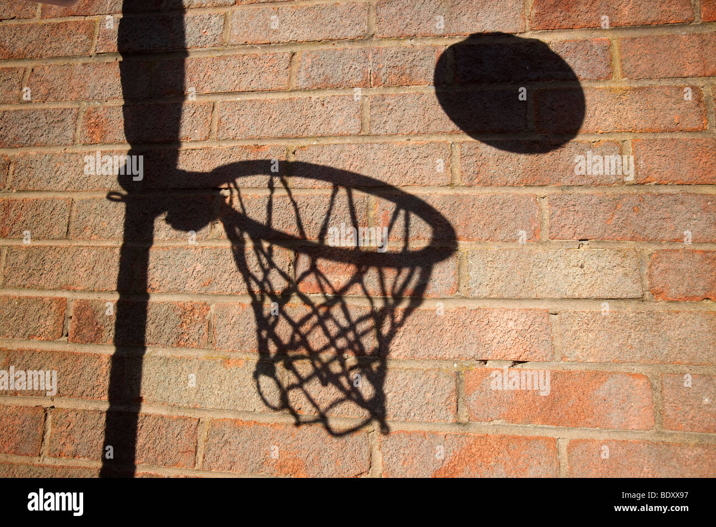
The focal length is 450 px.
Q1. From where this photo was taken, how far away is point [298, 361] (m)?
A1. In camera coordinates, point [298, 361] has a depth of 0.556m.

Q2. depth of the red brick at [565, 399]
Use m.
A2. The range from the camera to the red brick at [565, 399] is 0.524m.

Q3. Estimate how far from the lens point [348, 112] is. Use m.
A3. The camera sees point [348, 112] at a depth of 0.586m.

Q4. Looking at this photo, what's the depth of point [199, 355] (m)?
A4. The estimated depth of point [199, 355] from the camera is 0.571m.

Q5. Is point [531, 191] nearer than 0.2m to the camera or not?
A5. nope

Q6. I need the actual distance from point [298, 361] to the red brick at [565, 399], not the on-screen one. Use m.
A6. Measured point to point, point [298, 361] and the red brick at [565, 399] are 0.318m apart.

